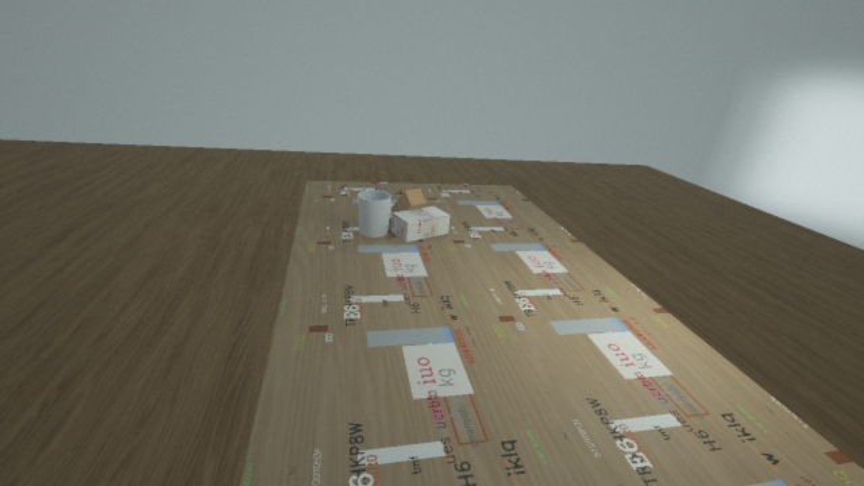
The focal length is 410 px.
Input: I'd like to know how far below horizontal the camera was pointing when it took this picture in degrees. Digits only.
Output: 25
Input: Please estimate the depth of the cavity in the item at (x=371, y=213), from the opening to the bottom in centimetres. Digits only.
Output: 8.1
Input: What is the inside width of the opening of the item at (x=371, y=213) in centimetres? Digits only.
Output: 6.4
